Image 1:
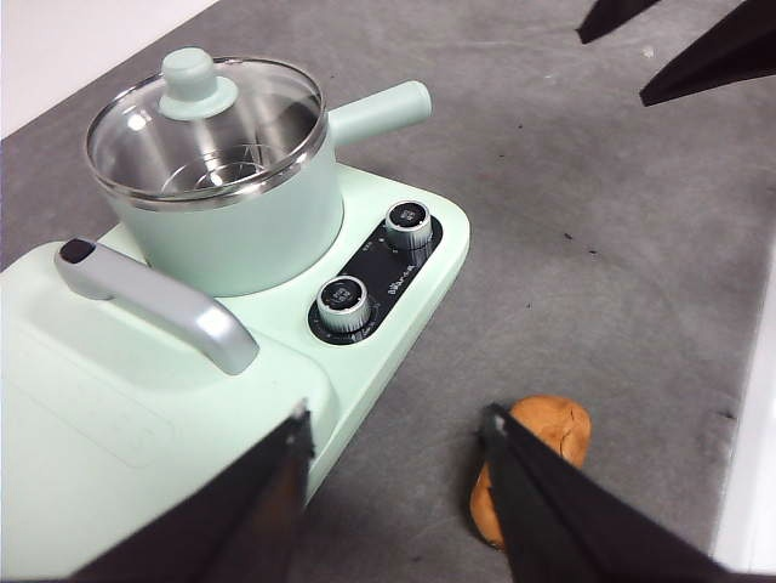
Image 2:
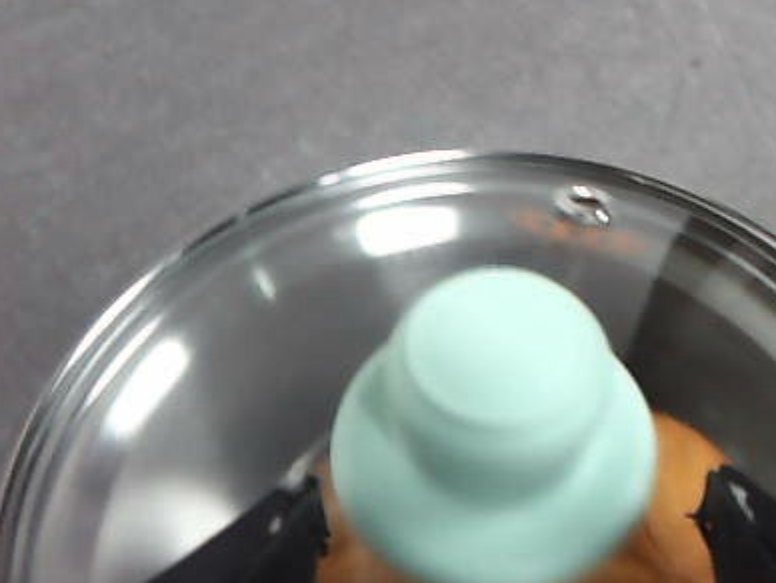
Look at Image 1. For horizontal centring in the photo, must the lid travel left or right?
right
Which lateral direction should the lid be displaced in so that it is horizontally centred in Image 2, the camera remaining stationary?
right
